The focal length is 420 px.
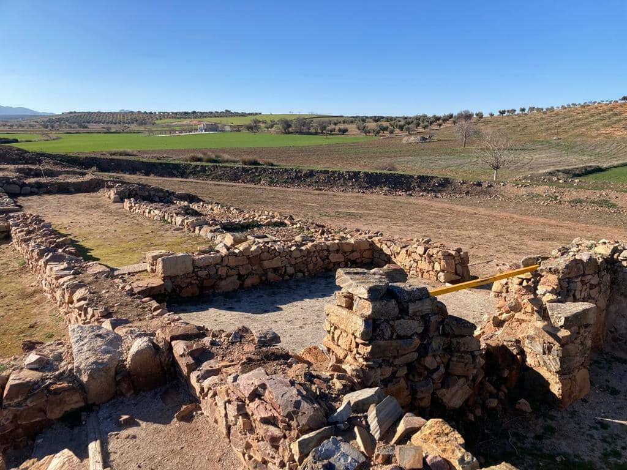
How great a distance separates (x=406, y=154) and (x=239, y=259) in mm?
46328

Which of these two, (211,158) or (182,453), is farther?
(211,158)

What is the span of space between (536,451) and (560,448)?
1.30 feet

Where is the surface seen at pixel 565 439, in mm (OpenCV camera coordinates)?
(3531, 2862, 5895)

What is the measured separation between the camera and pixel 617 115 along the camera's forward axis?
68750 millimetres

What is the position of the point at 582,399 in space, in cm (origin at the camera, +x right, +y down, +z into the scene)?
(428, 262, 668)

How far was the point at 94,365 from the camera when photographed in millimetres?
5363

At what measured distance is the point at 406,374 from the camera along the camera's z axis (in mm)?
5824

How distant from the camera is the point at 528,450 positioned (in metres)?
5.63

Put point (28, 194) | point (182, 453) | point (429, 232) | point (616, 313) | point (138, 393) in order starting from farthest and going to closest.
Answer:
point (28, 194)
point (429, 232)
point (616, 313)
point (138, 393)
point (182, 453)

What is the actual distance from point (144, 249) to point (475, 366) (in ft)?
35.5

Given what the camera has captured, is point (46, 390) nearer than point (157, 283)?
Yes

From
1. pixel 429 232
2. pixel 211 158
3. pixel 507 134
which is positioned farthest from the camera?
pixel 507 134

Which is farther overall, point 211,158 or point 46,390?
point 211,158

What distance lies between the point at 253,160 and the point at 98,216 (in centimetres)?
2390

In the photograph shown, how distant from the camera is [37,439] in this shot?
491 centimetres

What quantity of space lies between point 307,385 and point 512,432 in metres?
3.38

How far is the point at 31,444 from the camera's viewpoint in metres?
4.88

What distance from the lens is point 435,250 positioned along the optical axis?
11938 millimetres

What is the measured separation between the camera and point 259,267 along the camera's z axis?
11.5 meters

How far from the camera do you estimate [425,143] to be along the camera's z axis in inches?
2571

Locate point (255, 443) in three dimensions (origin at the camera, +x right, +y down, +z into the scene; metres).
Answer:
(-0.58, 2.10, 4.21)

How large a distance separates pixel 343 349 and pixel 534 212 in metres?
23.6
